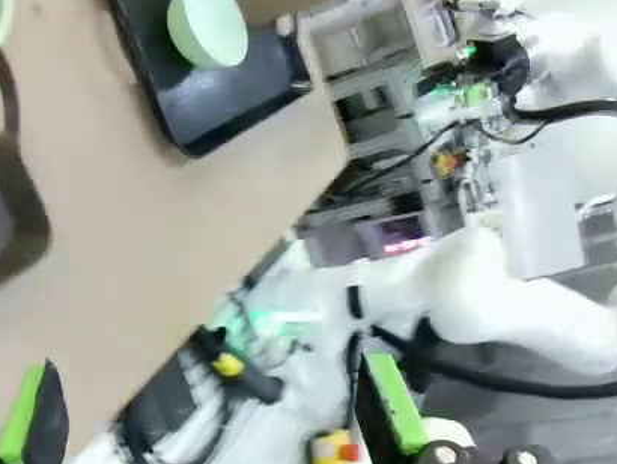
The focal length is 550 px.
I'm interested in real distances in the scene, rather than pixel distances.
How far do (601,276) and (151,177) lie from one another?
468.8 cm

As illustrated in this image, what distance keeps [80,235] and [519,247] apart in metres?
2.396

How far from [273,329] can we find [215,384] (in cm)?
15.8

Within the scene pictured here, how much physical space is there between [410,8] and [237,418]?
5.500 feet

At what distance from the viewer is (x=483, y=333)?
778mm

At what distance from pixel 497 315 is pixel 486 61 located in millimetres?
366

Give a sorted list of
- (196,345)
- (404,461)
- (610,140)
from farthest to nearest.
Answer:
(610,140) > (196,345) > (404,461)

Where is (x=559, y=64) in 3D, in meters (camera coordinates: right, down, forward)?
(0.385, -0.248, 0.745)

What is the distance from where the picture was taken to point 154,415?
2.133 feet

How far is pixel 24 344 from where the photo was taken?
1.221ft

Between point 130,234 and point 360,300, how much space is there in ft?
1.567

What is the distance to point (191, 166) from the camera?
0.596 meters

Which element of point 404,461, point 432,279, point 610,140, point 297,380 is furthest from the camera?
point 610,140

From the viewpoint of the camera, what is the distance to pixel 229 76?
0.690 m

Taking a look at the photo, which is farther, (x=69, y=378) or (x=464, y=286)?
(x=464, y=286)

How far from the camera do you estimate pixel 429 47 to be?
2.045 m

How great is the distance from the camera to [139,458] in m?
0.617

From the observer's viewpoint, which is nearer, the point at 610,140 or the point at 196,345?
the point at 196,345

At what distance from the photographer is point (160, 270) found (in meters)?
0.525

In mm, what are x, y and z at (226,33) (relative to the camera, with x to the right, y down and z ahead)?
(-92, -228, 596)

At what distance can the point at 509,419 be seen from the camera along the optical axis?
355.2cm

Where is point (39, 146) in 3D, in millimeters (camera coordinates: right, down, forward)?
(-224, -70, 415)

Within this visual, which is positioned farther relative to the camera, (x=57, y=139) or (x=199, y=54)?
(x=199, y=54)
